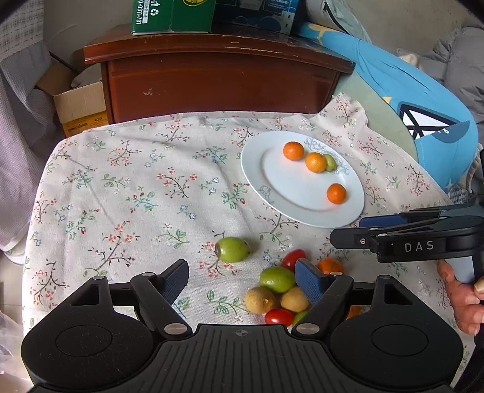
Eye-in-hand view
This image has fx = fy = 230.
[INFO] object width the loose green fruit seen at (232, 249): 4 cm
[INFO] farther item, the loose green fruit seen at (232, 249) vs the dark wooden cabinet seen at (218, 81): the dark wooden cabinet
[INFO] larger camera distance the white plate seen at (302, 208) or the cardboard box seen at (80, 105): the cardboard box
